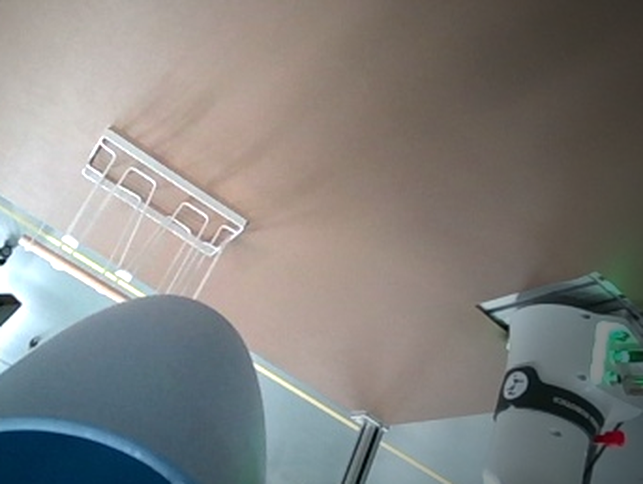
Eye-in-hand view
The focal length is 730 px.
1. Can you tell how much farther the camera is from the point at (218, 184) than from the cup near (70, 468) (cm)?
78.8
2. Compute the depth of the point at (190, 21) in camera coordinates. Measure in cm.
75.0
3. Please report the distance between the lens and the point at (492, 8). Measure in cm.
60.6
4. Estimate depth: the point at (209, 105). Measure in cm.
85.4
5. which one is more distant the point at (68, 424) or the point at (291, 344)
point at (291, 344)
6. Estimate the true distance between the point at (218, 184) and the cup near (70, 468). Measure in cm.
80.3
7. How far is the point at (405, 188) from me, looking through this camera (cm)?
84.4
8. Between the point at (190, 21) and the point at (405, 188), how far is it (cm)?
29.9
